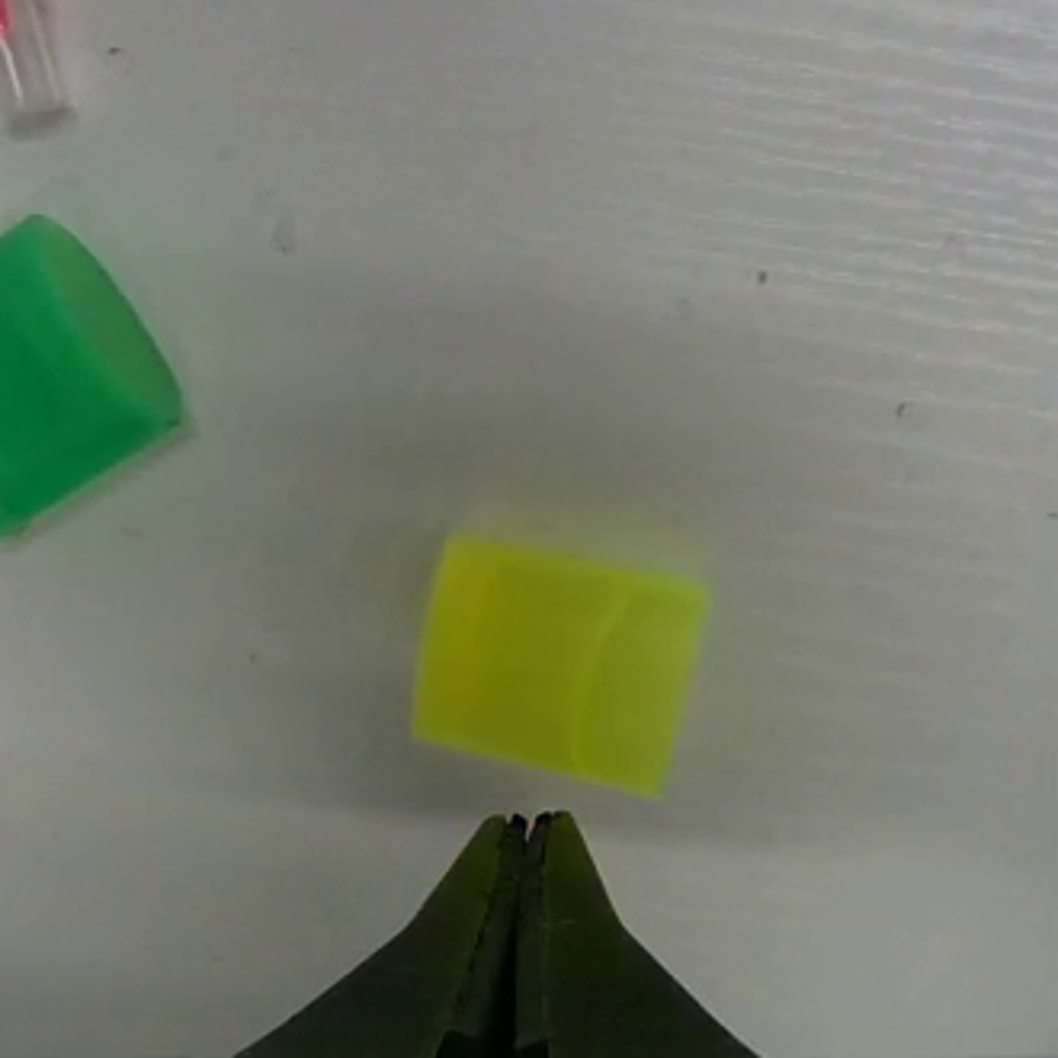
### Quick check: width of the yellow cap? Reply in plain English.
To grasp the yellow cap, the gripper must open about 0.032m.

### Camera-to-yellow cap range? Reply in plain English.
In camera coordinates, the yellow cap has a depth of 0.150m.

